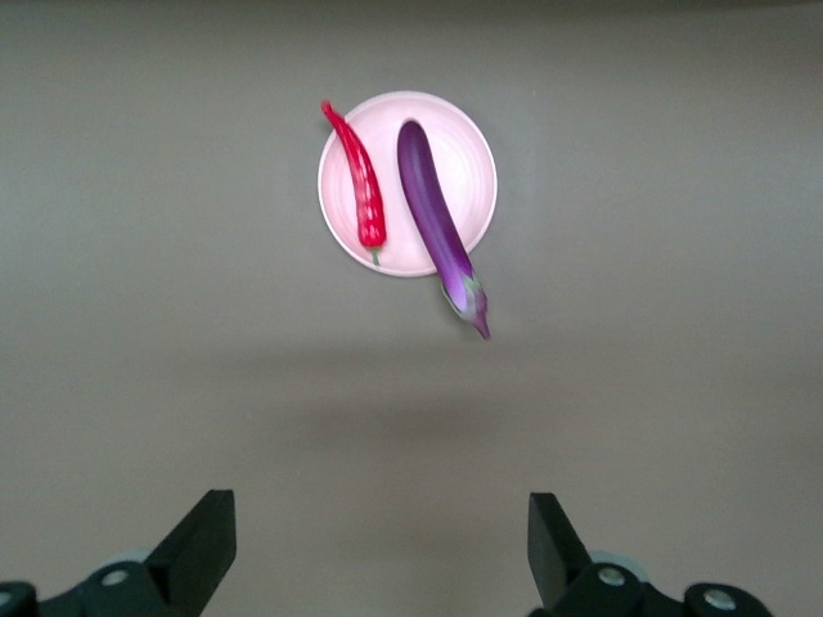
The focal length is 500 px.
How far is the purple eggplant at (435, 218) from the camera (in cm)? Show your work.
Physical size: about 22.7 cm
Endpoints: (402, 128), (475, 326)
Size in pixels = sqrt((475 - 402)^2 + (326 - 128)^2) = 211 px
Depth = focal length * physical size / size in pixels = 500 * 22.7 / 211 = 53.8 cm
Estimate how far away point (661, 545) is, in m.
0.62
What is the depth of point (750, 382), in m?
0.60
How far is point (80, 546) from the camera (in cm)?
60.8
